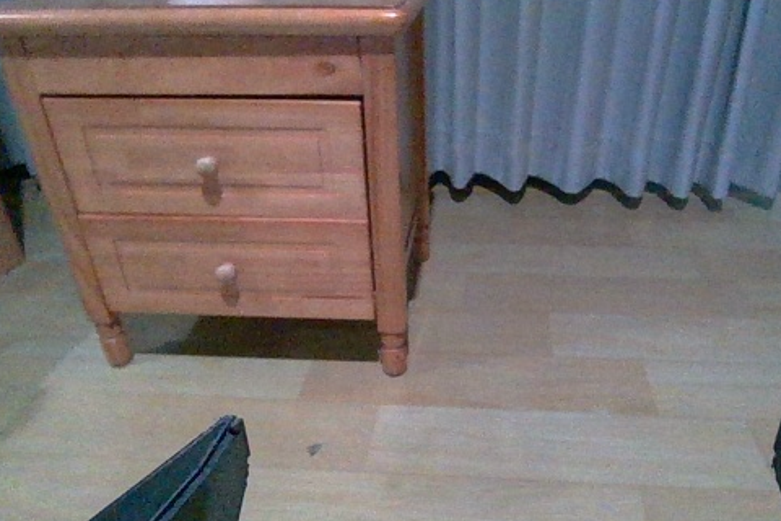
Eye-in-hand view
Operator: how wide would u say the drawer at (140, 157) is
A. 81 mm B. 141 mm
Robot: B. 141 mm
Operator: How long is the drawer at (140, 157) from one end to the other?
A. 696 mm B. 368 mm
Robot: B. 368 mm
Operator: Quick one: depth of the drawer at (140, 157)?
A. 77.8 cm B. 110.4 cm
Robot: A. 77.8 cm
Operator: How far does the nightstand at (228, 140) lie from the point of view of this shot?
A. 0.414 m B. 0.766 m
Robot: B. 0.766 m
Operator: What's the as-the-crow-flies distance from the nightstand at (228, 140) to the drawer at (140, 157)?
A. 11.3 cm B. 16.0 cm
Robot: A. 11.3 cm
